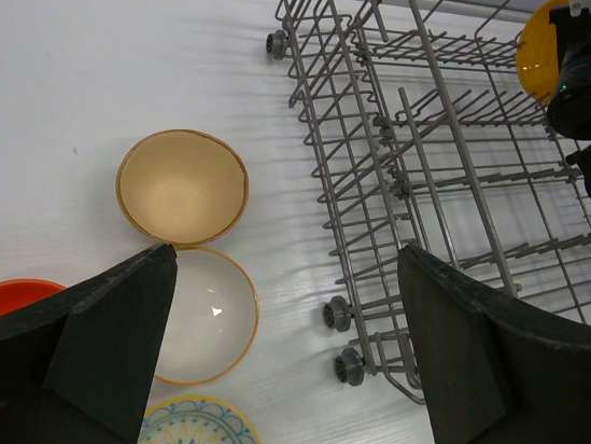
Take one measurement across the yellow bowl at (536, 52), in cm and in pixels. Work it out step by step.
Real size ~ 11.4 cm
Edges: (533, 95), (546, 3)
Apparent size = sqrt((546 - 533)**2 + (95 - 3)**2) = 93 px
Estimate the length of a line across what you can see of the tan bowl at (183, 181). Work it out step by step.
Real size ~ 11.3 cm
Edges: (116, 188), (248, 188)
Apparent size = 248 - 116 = 132 px
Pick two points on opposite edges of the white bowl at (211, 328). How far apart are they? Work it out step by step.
Real size ~ 10.8 cm
Edges: (200, 382), (224, 254)
Apparent size = sqrt((224 - 200)**2 + (382 - 254)**2) = 130 px
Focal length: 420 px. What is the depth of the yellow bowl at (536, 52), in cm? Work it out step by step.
Depth = focal length * real size / apparent size = 420 * 11.4 / 93 = 51.5 cm
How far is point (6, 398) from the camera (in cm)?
6.5
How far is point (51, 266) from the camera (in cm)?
36.4
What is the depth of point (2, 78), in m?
0.406
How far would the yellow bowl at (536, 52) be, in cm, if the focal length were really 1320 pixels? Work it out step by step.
Depth = focal length * real size / apparent size = 1320 * 11.4 / 93 = 161.8 cm
